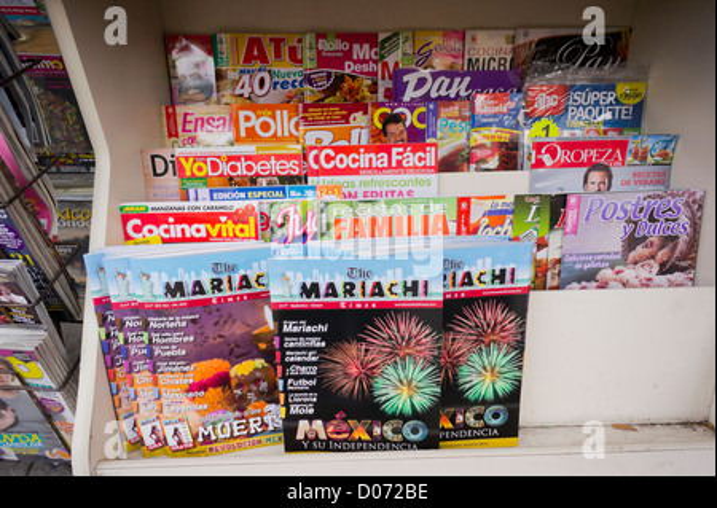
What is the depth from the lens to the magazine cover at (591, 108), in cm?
115.5
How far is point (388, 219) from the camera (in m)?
0.954
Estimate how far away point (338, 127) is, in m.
1.151
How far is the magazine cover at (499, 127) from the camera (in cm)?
113.6
